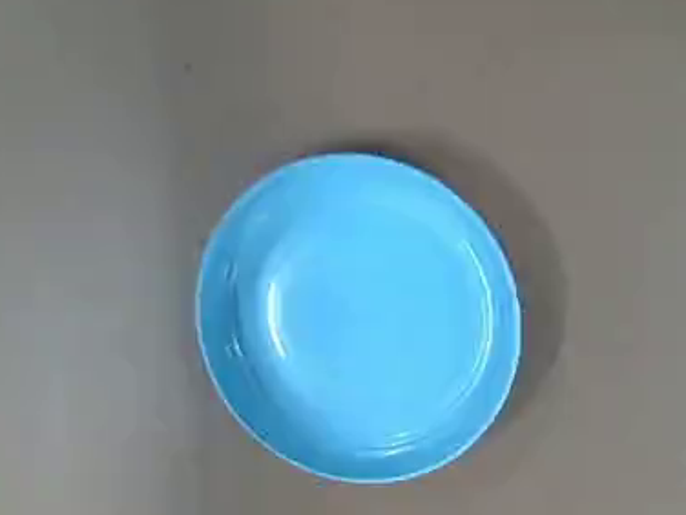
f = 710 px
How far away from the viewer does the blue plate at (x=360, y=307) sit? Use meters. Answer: 0.422 meters.
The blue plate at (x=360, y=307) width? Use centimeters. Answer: 19.4 centimeters.
